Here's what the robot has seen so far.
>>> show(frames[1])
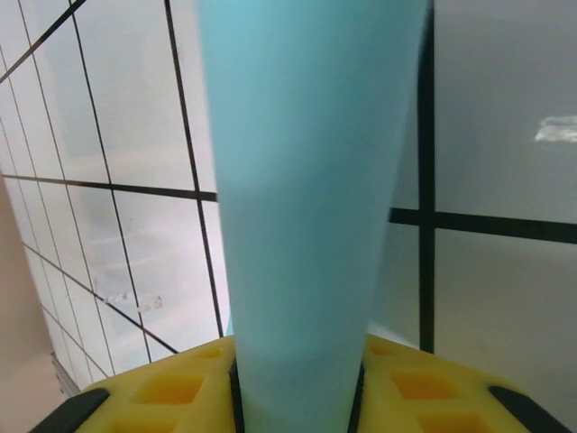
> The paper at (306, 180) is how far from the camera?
Approximately 1.8 in
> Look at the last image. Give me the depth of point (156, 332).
Approximately 9.1 in
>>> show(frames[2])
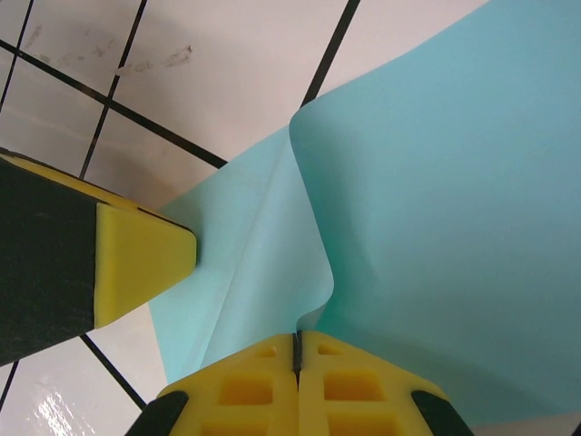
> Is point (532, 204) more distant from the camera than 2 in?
Yes
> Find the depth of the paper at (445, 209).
Approximately 3.7 in
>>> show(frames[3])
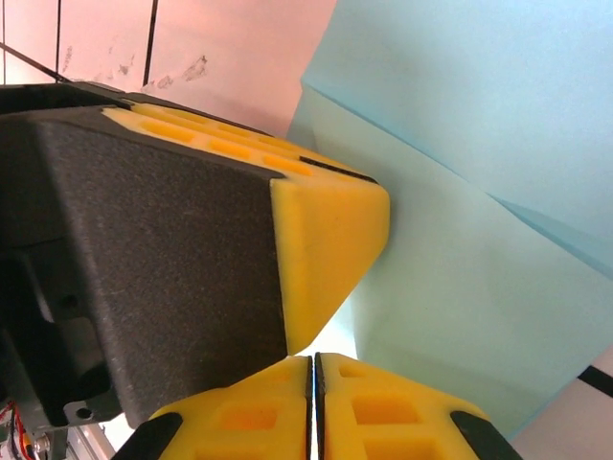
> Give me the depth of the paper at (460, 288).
Approximately 3.5 in
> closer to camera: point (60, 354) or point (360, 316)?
Point (60, 354)
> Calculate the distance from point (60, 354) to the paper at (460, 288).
Approximately 3.4 in
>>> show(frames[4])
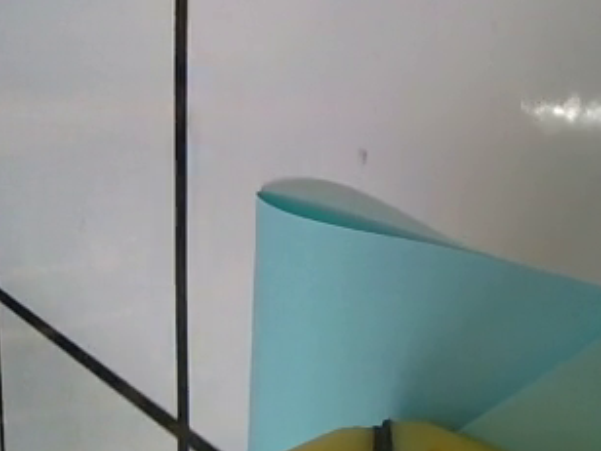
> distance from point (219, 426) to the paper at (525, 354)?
Approximately 2.8 in
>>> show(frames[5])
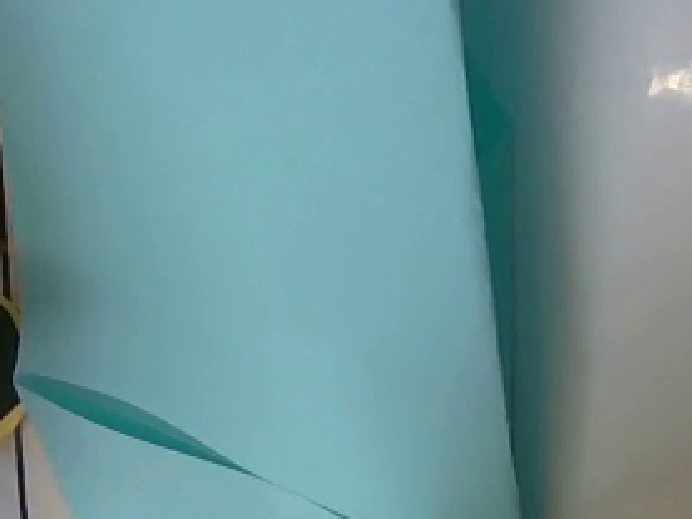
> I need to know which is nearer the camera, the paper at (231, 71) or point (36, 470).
The paper at (231, 71)
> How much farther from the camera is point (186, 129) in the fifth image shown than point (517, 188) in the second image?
1.3 in
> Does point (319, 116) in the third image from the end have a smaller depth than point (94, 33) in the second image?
Yes
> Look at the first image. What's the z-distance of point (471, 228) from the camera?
Approximately 3.1 in
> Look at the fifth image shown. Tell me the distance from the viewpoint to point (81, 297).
Approximately 5.9 in
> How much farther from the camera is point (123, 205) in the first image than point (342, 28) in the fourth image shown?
4.6 in
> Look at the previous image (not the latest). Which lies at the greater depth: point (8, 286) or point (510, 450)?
Point (8, 286)
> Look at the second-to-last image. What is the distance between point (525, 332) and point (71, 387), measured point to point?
Approximately 5.3 in
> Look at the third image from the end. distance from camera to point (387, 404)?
Approximately 2.7 in
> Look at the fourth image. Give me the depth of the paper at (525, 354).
Approximately 3.1 in
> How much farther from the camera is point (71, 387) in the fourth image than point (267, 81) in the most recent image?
3.2 in
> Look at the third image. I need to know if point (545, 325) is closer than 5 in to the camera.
Yes
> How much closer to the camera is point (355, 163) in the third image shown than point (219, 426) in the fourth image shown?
1.2 in
